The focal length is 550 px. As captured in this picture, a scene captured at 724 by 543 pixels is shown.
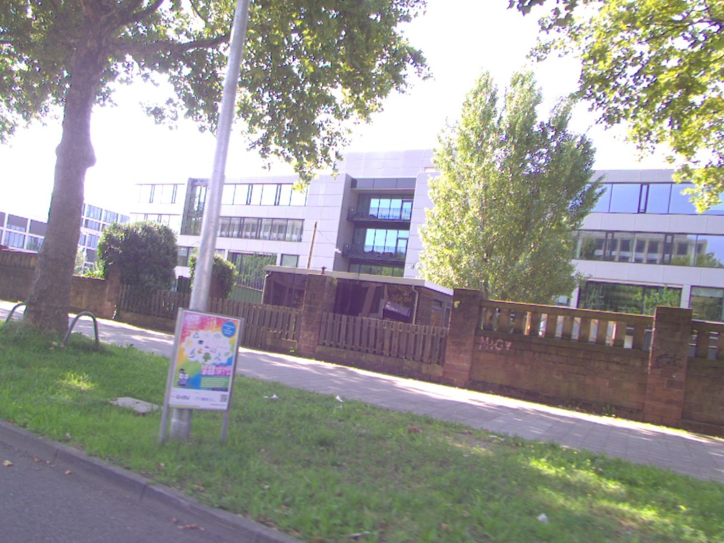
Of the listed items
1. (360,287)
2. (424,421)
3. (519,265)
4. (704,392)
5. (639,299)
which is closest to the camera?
(424,421)

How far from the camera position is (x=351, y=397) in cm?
973

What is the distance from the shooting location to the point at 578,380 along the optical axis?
45.0 ft

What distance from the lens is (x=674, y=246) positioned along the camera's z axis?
44.2 m

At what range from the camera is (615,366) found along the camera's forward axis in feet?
44.1

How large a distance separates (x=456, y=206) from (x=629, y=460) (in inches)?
755

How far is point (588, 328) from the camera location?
13943 mm

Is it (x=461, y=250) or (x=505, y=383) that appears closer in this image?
(x=505, y=383)

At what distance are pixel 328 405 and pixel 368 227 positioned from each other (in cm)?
5083

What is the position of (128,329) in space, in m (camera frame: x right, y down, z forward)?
(-7.81, 1.87, 17.68)

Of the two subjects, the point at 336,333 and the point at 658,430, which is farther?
the point at 336,333

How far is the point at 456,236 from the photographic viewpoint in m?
30.2

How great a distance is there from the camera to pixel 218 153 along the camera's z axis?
5289mm

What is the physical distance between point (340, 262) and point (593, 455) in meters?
50.4

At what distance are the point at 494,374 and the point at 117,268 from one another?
15.0 meters

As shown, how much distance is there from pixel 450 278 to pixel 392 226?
1241 inches

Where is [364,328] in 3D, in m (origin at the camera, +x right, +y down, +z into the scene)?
(0.06, 1.62, 16.22)

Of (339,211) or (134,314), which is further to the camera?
(339,211)

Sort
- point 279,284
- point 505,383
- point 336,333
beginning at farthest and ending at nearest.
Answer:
point 279,284 → point 336,333 → point 505,383

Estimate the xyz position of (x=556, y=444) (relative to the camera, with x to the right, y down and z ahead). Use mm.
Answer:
(2781, 2407, 8086)

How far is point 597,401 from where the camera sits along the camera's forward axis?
1345cm

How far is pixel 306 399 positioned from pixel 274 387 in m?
1.04

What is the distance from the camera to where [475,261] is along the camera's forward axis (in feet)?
96.6
